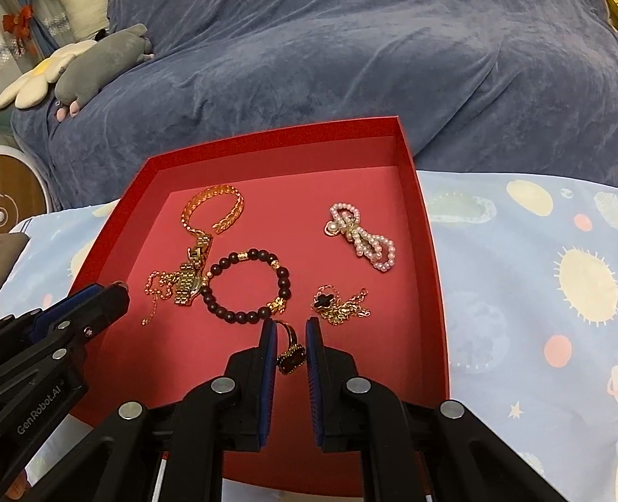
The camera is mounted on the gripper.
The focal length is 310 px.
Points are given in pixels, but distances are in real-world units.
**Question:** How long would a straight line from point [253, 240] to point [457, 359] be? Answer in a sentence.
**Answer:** Point [253, 240] and point [457, 359] are 6.5 inches apart.

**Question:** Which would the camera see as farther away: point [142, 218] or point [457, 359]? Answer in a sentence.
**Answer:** Ranking point [142, 218] and point [457, 359] by depth, the farther comes out as point [142, 218].

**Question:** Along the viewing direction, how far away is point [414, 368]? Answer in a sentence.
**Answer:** Along the camera's viewing axis, point [414, 368] is 5.9 inches out.

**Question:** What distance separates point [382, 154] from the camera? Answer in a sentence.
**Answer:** The camera is separated from point [382, 154] by 9.5 inches.

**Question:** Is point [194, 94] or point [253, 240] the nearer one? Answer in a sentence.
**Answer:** Of point [253, 240] and point [194, 94], the one nearer the lens is point [253, 240].

